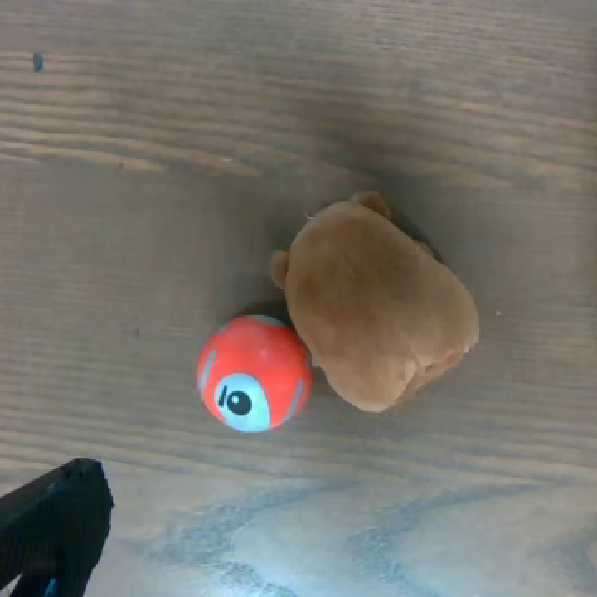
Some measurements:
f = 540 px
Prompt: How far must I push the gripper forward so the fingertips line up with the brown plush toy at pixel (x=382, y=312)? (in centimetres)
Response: Approximately 13.9 centimetres

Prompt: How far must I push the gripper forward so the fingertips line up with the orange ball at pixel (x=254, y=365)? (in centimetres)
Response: Approximately 14.5 centimetres

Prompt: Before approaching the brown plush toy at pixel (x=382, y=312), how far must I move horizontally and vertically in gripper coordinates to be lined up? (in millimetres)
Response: Right: 12 millimetres and down: 37 millimetres

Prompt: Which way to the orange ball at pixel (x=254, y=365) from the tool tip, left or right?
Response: Left

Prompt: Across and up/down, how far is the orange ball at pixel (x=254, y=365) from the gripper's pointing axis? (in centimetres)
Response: Left: 4.8 centimetres and down: 6.9 centimetres

